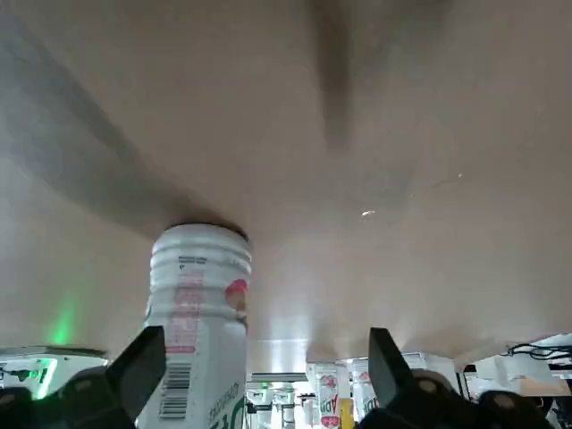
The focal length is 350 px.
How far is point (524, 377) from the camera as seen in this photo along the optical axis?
3.052 feet

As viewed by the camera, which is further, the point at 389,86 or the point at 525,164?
the point at 525,164

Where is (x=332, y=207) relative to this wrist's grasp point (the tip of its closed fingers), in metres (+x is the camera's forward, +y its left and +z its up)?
(0.048, -0.035, 0.057)

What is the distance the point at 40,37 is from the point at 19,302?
38.4 cm

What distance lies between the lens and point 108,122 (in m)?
0.142

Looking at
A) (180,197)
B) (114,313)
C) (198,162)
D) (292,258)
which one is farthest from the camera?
(114,313)

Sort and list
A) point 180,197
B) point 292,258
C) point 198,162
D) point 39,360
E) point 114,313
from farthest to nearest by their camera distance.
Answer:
point 39,360
point 114,313
point 292,258
point 180,197
point 198,162

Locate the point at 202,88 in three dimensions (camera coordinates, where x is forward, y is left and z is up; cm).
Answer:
(12.6, 3.1, 4.8)

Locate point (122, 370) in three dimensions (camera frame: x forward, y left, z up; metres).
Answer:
(0.107, 0.051, -0.047)

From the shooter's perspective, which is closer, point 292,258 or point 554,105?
point 554,105

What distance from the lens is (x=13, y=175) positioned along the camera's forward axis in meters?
0.173

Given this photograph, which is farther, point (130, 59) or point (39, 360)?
point (39, 360)

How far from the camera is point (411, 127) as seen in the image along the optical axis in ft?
0.475

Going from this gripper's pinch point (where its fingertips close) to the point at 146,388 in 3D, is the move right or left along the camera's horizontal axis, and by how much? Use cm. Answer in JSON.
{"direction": "left", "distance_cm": 4.2}

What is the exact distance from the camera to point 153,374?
0.419 feet

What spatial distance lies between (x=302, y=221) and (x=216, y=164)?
0.072 metres

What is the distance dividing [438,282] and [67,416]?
323mm

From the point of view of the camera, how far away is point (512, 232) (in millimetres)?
237

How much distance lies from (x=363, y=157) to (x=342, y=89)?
43 mm

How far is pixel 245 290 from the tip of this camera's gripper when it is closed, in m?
0.073

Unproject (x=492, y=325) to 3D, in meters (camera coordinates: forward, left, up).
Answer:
(0.546, -0.325, -0.169)

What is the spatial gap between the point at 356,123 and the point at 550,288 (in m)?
0.344

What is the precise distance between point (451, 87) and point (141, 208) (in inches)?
6.70

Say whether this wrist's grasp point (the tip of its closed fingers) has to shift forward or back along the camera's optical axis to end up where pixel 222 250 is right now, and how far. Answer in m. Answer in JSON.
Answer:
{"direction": "forward", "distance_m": 0.057}

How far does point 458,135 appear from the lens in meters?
0.149

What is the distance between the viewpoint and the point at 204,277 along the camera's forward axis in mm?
201

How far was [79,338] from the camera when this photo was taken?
0.619 meters
